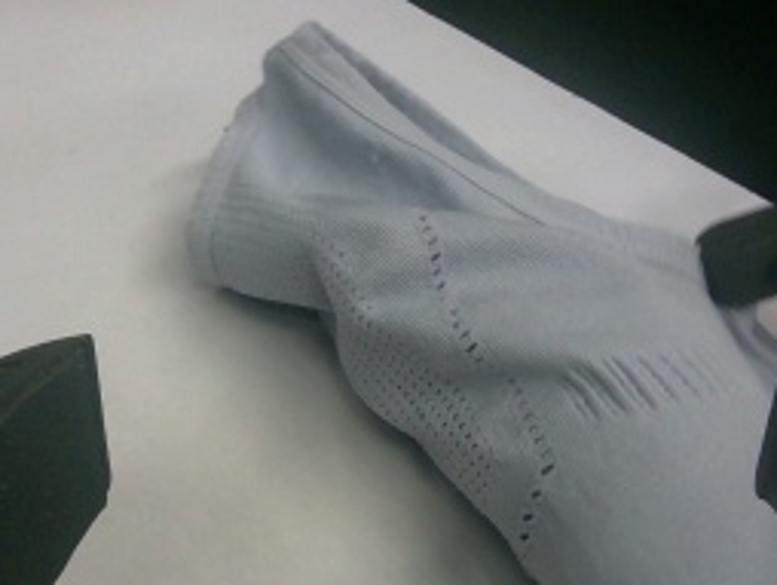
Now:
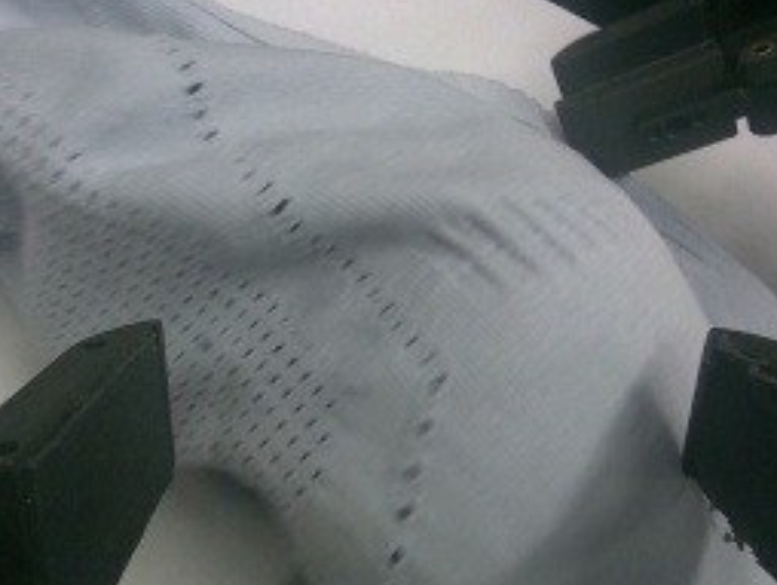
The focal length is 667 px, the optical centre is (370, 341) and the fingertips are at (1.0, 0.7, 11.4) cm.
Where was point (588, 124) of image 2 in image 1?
[728, 263]
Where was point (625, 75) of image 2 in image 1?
[762, 232]
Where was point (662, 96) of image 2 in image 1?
out of view
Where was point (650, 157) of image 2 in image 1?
out of view
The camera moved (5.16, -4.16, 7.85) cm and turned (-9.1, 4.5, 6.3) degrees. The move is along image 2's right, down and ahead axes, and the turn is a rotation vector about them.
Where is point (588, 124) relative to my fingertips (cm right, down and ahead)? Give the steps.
Match in image 1: (728, 263)
Lens distortion: small
With the camera's turn undone = (728, 263) rotated by (9.1, -4.5, -6.3) degrees = (658, 121)
Parallax in x = 658 - 588 = 70 px
Pixels from centre = 658 - 370 = 288 px
Depth = (focal length · move right - pixels from centre · move ahead) / parallax = (667 · 5.16 - 288 · 7.85) / 70 = (3441.72 - 2260.8) / 70 = 1180.92 / 70 = 16.9 cm
Right of the camera = (x - centre x) · depth / focal length = (588 - 370) · 16.9 / 667 = 5.5 cm
Down from the camera = (y - centre y) · depth / focal length = (124 - 341) · 16.9 / 667 = -5.5 cm
From the fingertips = (right, down, depth) - fingertips = (5.5, -5.5, 16.9) - (1.0, 0.7, 11.4) = (4.5, -6.2, 5.5) cm
Between the fingers? no
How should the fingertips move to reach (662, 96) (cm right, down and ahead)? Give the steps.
Match in image 1: out of view, so can't triangulate
Estimated depth ≈ 16.9 cm
Right of the camera = (x - centre x) · depth / focal length = (662 - 370) · 16.9 / 667 = 7.4 cm
Down from the camera = (y - centre y) · depth / focal length = (96 - 341) · 16.9 / 667 = -6.2 cm
From the fingertips = (right, down, depth) - fingertips = (7.4, -6.2, 16.9) - (1.0, 0.7, 11.4) = (6.4, -6.9, 5.5) cm
Between the fingers? no
